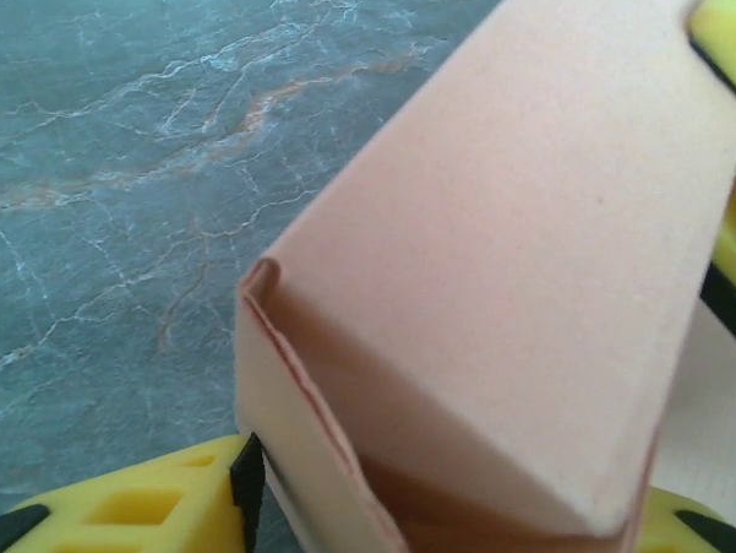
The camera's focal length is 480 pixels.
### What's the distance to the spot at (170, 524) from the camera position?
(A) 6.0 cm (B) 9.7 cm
(A)

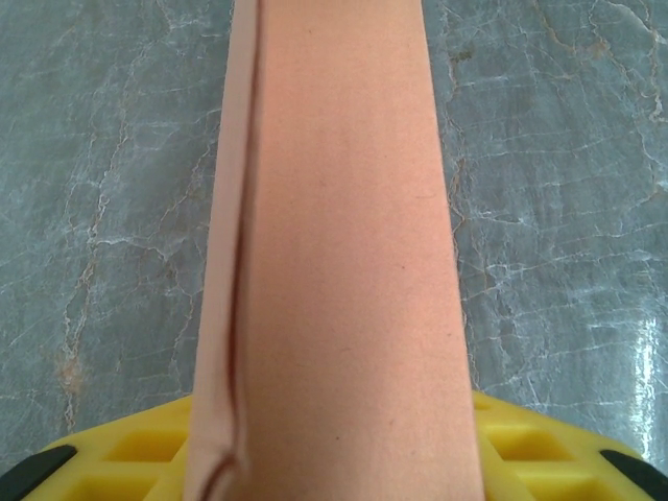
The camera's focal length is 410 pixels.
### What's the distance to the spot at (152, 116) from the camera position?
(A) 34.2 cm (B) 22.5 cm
(B)

